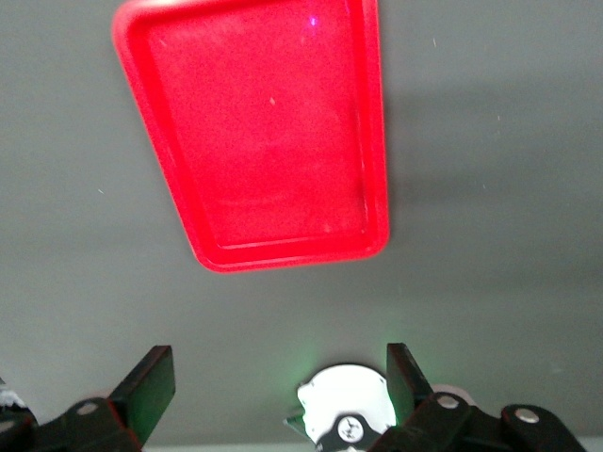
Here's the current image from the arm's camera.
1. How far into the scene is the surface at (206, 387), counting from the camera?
70.2 cm
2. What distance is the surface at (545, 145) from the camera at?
43.0 cm
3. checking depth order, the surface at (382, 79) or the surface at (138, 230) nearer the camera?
The surface at (382, 79)
